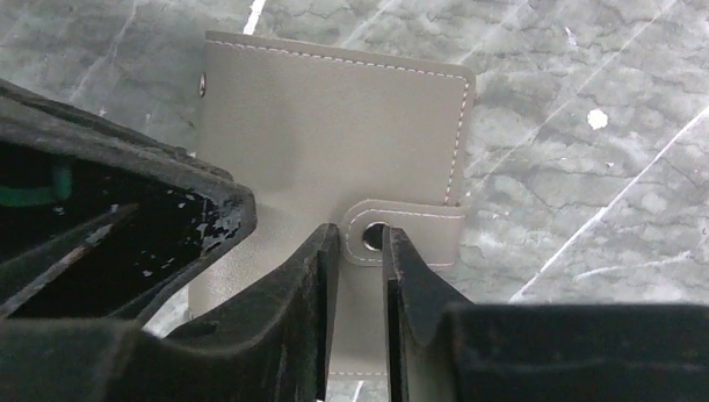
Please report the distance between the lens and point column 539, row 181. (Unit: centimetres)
~17.2 centimetres
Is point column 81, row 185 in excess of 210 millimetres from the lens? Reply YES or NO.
NO
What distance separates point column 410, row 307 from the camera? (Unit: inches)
~3.5 inches
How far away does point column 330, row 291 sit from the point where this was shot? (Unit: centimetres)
~15.7 centimetres
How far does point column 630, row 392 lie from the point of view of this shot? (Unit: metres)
~0.031 metres
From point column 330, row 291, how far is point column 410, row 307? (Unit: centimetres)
~7.1 centimetres
